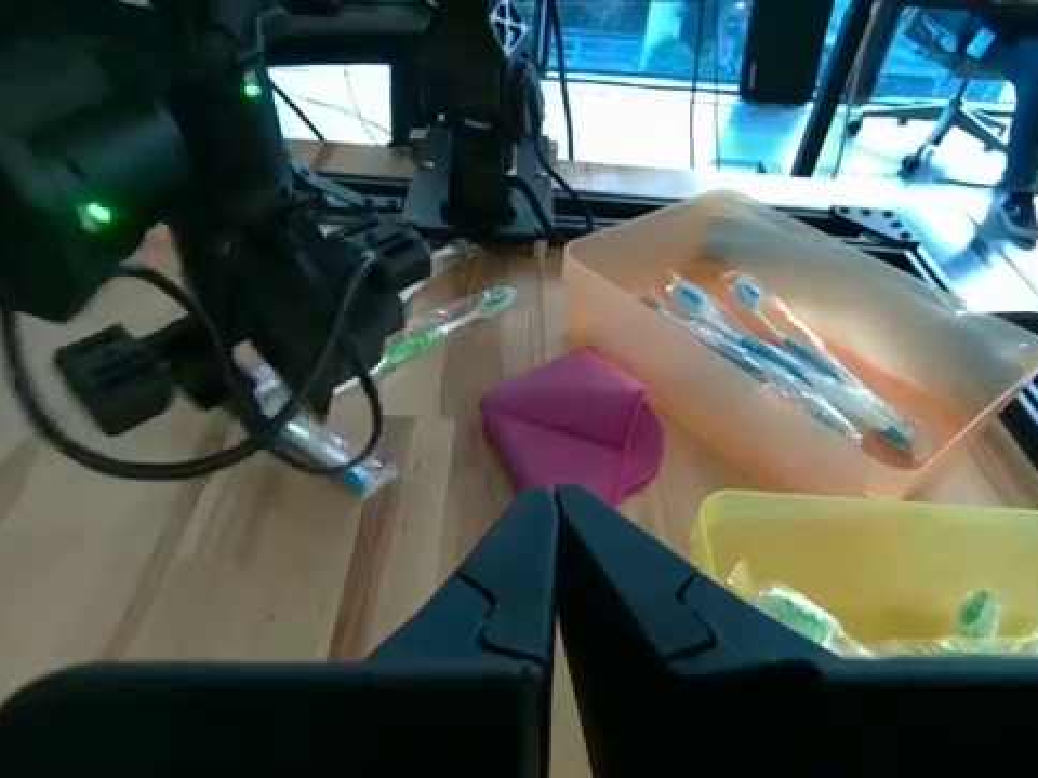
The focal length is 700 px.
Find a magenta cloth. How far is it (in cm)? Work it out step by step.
Pixel: (571, 424)
Opposite edges: (506, 468), (647, 402)
Span in pixels = √((647 - 506)² + (468 - 402)²) = 156 px
Physical span ≈ 9.1 cm
Depth = focal length × physical span / span in pixels = 700 × 9.1 / 156 = 40.8 cm
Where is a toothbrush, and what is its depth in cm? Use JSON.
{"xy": [498, 294], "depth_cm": 53.6}
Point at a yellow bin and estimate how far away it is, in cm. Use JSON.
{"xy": [887, 560], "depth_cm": 32.3}
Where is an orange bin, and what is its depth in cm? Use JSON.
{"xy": [946, 359], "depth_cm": 46.6}
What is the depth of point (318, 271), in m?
0.29
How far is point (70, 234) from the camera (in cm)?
20.8
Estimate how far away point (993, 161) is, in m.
3.31
